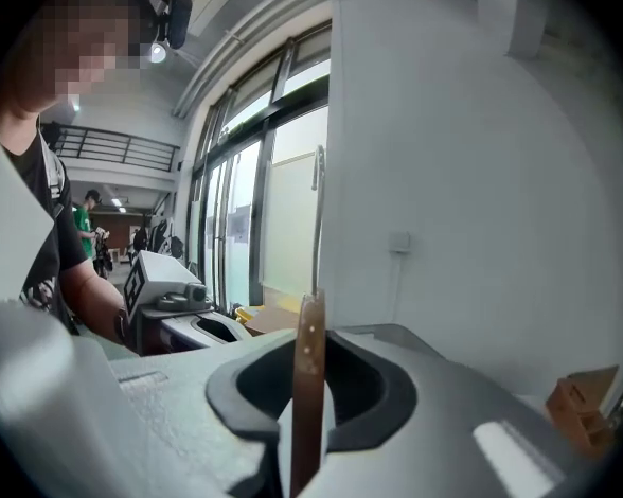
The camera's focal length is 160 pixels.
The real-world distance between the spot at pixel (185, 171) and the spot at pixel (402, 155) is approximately 166.1 inches.
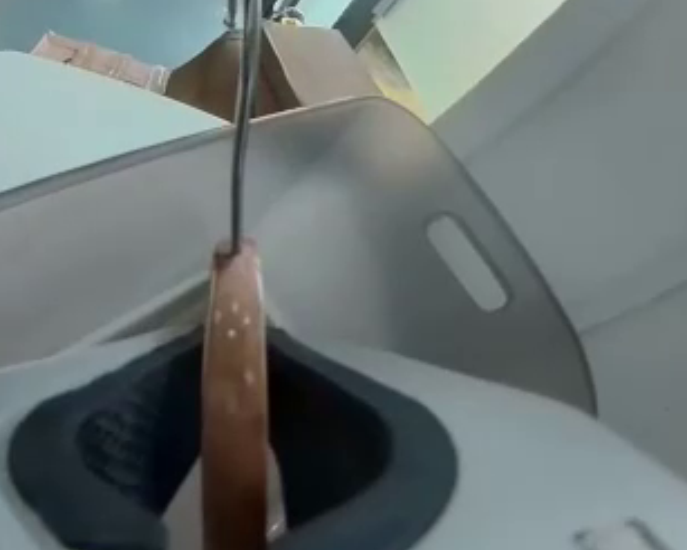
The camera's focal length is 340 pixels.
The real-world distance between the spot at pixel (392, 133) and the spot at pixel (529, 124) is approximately 14.2 inches.
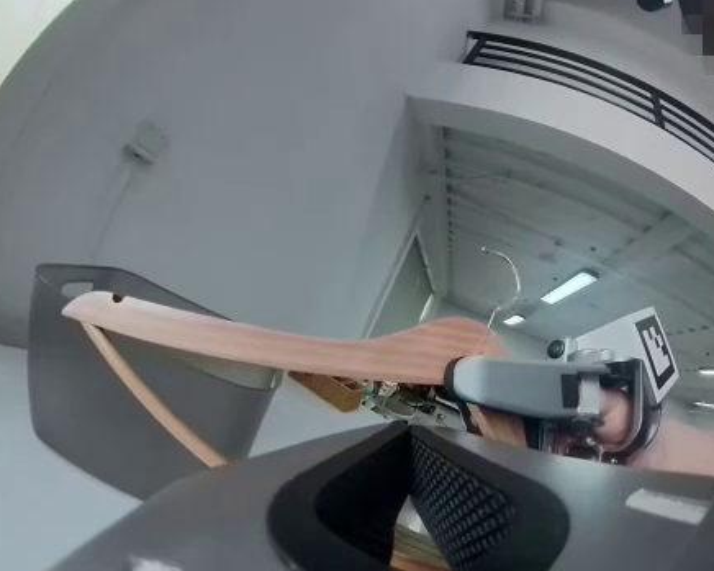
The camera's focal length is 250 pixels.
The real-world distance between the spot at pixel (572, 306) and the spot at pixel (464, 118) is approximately 140.5 inches.
